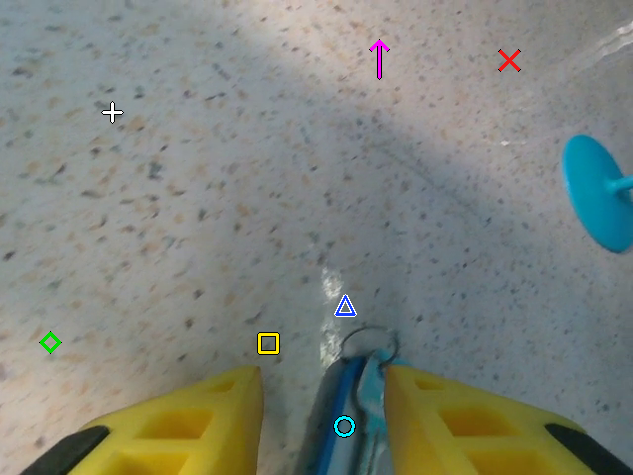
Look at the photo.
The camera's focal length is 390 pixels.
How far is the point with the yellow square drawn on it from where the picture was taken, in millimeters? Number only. 112
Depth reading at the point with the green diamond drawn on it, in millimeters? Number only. 87
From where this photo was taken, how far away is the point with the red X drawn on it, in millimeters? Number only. 222
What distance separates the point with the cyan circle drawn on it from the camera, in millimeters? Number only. 114
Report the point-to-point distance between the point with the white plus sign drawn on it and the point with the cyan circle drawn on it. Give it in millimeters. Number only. 112
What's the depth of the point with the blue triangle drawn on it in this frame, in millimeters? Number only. 128
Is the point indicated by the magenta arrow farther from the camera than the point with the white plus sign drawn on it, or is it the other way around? point indicated by the magenta arrow
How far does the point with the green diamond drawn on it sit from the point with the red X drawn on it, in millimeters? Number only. 253
